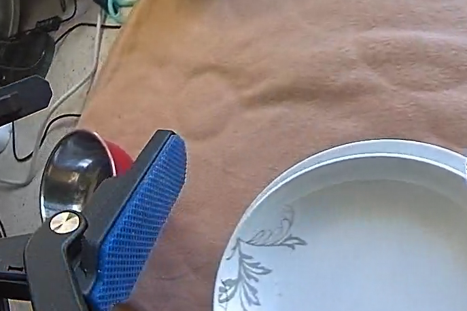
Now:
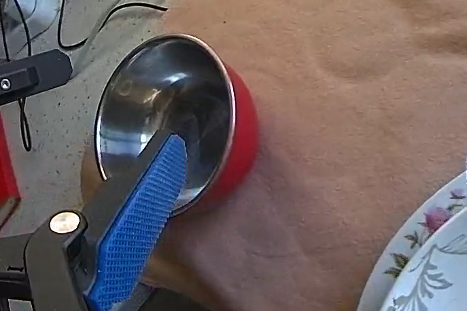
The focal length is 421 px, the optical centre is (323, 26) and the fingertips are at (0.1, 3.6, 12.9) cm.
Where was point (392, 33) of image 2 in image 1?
[223, 100]
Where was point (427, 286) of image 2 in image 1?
[250, 272]
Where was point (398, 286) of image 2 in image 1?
[222, 271]
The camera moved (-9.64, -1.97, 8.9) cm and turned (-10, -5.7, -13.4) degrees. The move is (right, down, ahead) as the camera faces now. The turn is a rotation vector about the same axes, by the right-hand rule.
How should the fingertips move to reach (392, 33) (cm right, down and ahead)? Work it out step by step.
Same point in image 1: (223, 100)
Lens distortion: small
Without the rotation = (223, 100) rotated by (10, 5.7, 13.4) degrees = (261, 6)
Parallax in x = 261 - 392 = -131 px
Pixels from centre = 261 - 323 = -62 px
Depth = (focal length * move right - pixels from centre * move ahead) / parallax = (421 * (-9.64) - (-62) * 8.9) / (-131) = (-4058.44 - (-551.8)) / (-131) = -3506.64 / (-131) = 26.8 cm
Right of the camera = (x - centre x) * depth / focal length = (392 - 323) * 26.8 / 421 = 4.4 cm
Down from the camera = (y - centre y) * depth / focal length = (33 - 26) * 26.8 / 421 = 0.4 cm
From the fingertips = (right, down, depth) - fingertips = (4.4, 0.4, 26.8) - (0.1, 3.6, 12.9) = (4.3, -3.2, 13.9) cm
Between the fingers? no
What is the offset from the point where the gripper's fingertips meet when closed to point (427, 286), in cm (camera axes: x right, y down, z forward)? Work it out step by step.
Same point in image 1: (250, 272)
Lens distortion: too large to triangulate
Estimated depth ≈ 15.8 cm
Right of the camera ≈ 4.7 cm
Down from the camera ≈ 11.6 cm
From the fingertips = (right, down, depth) - fingertips = (4.7, 11.6, 15.8) - (0.1, 3.6, 12.9) = (4.6, 8.0, 2.9) cm
Between the fingers? no
